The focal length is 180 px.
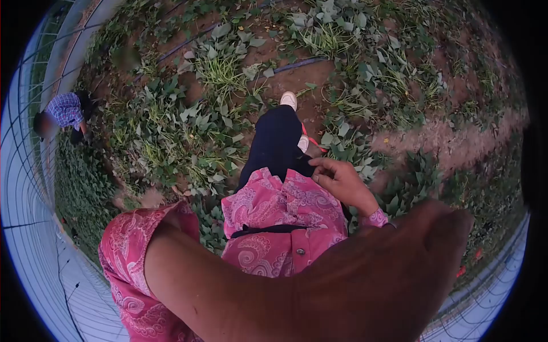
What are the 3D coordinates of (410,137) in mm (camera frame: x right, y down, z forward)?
(972, -220, 891)

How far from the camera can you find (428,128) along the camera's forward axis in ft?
2.717

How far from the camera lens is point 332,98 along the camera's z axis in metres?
0.791

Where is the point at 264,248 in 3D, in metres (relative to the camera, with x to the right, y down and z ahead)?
(-0.005, 0.117, 0.243)

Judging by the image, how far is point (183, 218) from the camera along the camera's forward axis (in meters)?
0.168

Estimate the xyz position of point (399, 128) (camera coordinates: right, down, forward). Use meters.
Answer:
(0.803, -0.249, 0.822)

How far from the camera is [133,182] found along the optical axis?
52.69 inches

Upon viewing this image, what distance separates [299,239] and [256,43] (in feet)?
3.321

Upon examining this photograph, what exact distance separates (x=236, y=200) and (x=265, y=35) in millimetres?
917

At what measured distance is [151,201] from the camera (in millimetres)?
1536

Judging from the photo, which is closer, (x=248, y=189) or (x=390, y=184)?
(x=248, y=189)

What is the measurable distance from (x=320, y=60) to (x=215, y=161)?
88.3 centimetres

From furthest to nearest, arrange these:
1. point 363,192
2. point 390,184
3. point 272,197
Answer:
point 390,184 → point 272,197 → point 363,192

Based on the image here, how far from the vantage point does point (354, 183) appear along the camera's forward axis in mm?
284

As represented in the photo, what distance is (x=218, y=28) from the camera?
2.349 ft

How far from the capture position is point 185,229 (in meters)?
0.168

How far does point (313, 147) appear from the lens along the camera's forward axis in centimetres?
106.7

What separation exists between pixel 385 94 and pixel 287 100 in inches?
23.20

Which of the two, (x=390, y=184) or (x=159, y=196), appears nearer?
(x=390, y=184)

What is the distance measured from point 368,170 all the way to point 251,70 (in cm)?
88.5

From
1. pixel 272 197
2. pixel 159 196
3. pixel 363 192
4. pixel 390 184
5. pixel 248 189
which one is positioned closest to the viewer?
pixel 363 192

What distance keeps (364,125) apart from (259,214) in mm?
898

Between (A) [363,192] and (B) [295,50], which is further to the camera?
(B) [295,50]
